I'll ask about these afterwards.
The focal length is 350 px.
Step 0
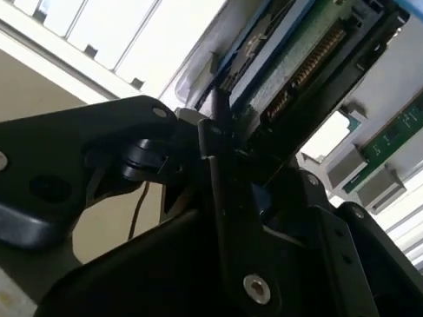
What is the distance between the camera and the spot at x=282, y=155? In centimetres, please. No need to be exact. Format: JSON {"value_cm": 13}
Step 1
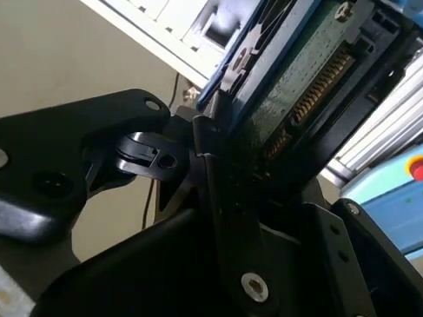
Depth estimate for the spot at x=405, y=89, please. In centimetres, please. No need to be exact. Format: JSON {"value_cm": 46}
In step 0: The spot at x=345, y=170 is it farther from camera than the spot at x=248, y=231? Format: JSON {"value": true}
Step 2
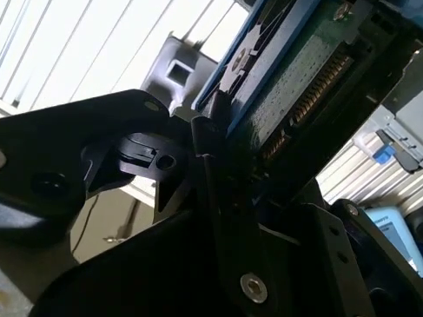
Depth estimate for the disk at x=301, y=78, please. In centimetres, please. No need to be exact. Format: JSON {"value_cm": 10}
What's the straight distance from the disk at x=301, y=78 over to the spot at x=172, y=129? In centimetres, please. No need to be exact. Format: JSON {"value_cm": 5}
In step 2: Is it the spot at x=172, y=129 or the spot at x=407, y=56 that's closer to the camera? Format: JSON {"value": "spot at x=407, y=56"}
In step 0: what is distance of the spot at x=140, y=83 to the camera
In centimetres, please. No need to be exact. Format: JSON {"value_cm": 27}
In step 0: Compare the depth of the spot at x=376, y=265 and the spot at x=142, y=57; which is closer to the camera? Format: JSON {"value": "spot at x=376, y=265"}
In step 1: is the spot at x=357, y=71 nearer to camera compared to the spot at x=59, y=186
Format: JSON {"value": false}
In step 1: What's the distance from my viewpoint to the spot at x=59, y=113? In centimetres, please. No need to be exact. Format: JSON {"value_cm": 9}
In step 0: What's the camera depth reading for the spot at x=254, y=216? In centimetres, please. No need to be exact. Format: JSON {"value_cm": 9}
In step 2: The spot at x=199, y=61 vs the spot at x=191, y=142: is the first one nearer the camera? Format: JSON {"value": false}
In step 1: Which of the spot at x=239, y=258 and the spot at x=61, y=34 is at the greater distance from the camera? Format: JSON {"value": "spot at x=61, y=34"}
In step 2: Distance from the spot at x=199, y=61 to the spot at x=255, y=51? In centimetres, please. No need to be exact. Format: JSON {"value_cm": 33}
